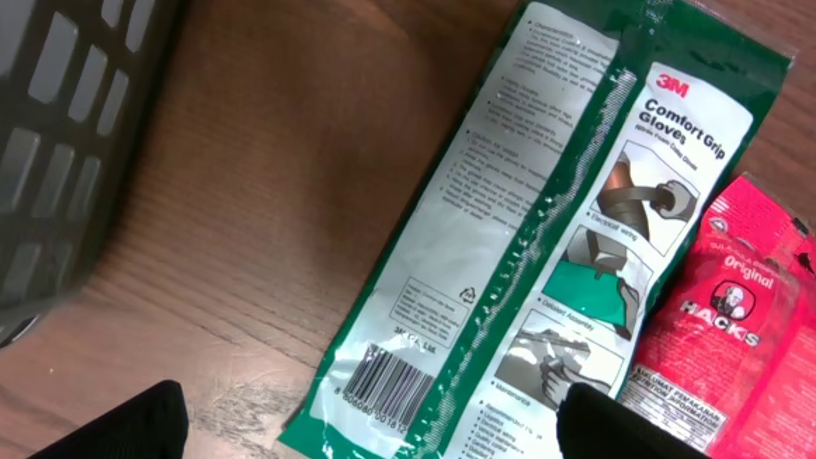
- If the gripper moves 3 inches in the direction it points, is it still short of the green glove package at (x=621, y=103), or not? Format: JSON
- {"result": true}
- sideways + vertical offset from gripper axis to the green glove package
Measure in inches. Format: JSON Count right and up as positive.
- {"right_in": 5.0, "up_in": 1.5}
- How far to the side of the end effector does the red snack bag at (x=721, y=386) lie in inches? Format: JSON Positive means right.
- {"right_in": 6.5}
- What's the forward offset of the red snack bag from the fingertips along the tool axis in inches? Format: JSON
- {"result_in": 3.5}
